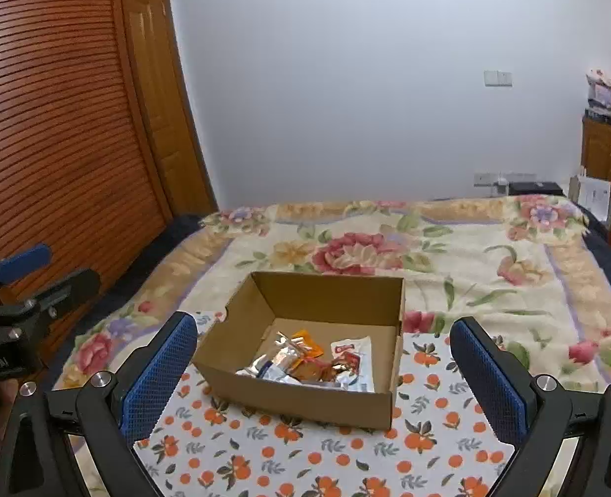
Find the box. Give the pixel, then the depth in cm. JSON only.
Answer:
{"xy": [291, 400], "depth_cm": 40.5}

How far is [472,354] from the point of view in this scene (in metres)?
0.09

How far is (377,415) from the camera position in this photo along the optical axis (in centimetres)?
37.0

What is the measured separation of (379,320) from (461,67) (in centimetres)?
152.1

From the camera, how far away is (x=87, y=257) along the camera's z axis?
2.501ft

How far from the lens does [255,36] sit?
5.004ft

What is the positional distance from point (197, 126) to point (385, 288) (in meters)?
1.96

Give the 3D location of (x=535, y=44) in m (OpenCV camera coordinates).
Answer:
(1.281, -1.128, 1.038)

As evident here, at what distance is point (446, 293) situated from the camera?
0.66 m

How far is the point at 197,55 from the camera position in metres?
1.68

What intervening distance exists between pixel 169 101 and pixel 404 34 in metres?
1.50

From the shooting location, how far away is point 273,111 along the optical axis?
177.3 centimetres

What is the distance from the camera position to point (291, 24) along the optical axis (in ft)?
4.70

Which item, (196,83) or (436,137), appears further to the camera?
(196,83)

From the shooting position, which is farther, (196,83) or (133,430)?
(196,83)

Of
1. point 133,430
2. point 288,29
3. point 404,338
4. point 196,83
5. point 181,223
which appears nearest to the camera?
point 133,430

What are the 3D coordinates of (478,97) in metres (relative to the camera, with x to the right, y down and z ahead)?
(0.970, -0.842, 1.354)

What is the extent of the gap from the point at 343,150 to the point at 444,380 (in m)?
1.58
